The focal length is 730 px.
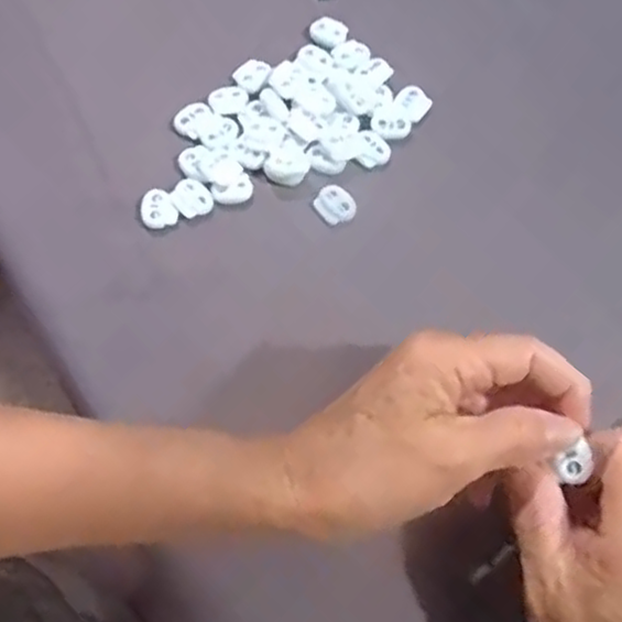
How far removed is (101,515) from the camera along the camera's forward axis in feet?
0.910

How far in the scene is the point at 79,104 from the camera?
43.42 inches

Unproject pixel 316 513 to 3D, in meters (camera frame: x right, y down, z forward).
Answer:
(0.002, 0.071, 0.256)

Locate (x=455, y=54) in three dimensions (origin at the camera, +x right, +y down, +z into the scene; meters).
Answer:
(0.098, -0.175, 0.504)

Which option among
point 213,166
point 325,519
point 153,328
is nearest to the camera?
point 325,519

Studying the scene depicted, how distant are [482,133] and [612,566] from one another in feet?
1.101

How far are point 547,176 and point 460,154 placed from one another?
0.231ft

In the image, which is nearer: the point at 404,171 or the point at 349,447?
the point at 349,447

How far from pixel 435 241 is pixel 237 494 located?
299mm

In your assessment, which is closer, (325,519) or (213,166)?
(325,519)

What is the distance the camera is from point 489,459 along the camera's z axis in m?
0.263

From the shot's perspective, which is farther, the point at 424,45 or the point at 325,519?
the point at 424,45

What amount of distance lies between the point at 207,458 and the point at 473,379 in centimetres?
10.4

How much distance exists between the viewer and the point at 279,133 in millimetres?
406

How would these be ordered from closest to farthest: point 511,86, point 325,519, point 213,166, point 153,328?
point 325,519 → point 213,166 → point 153,328 → point 511,86

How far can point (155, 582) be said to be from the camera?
369mm

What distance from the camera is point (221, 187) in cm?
39.8

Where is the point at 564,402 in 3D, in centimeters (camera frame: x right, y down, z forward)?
(10.0, 3.6, 28.7)

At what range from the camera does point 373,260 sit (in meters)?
0.506

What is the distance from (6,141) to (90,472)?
94.1 centimetres

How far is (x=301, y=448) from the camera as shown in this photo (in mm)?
263

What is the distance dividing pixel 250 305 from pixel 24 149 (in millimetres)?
763

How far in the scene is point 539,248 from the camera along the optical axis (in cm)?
52.6
